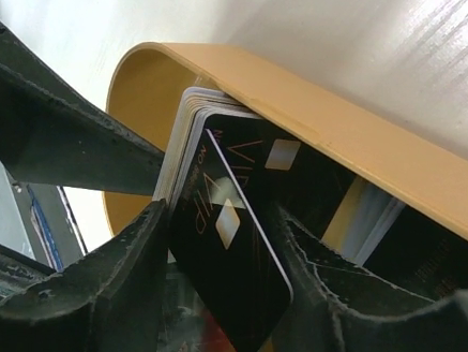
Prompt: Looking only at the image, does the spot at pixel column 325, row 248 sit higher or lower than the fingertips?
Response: Lower.

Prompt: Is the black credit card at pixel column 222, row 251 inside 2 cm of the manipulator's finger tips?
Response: No.

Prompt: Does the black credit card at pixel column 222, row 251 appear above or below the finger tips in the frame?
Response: Below.

